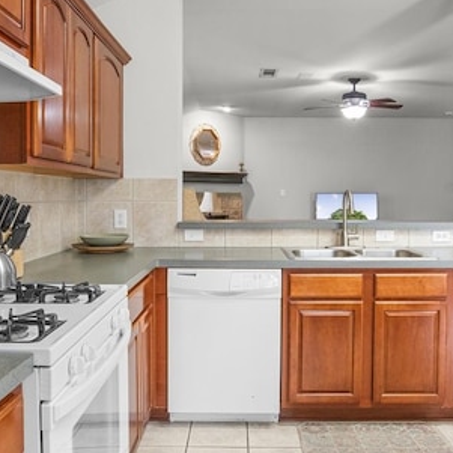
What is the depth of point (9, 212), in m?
2.00
